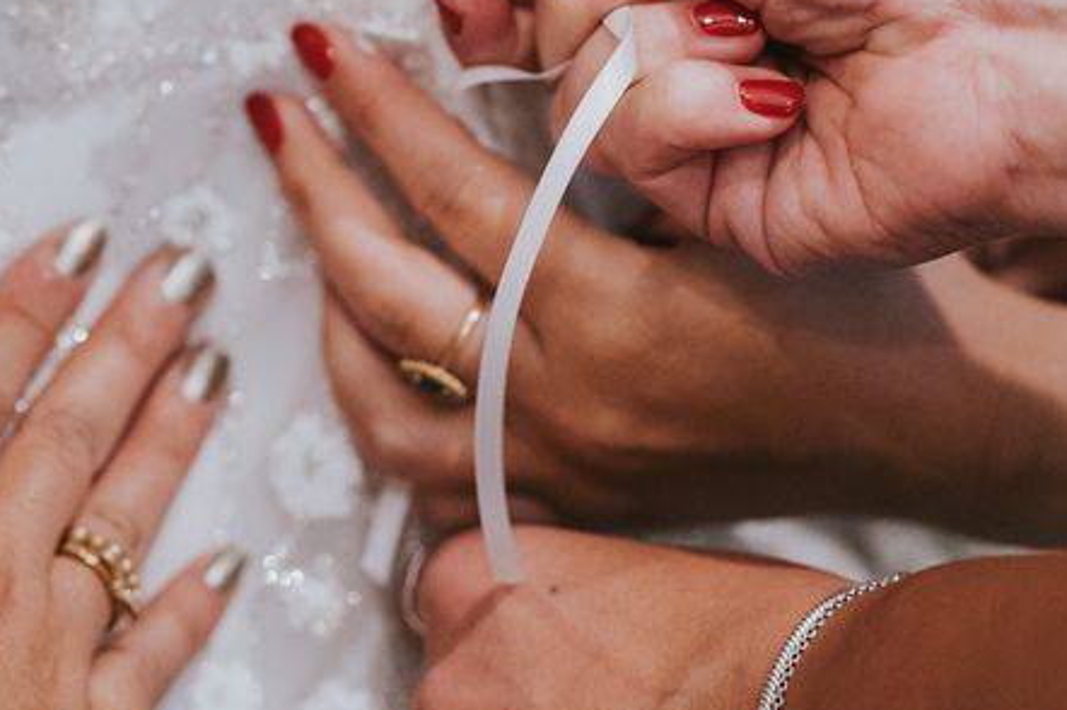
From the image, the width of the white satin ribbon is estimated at 5 mm.
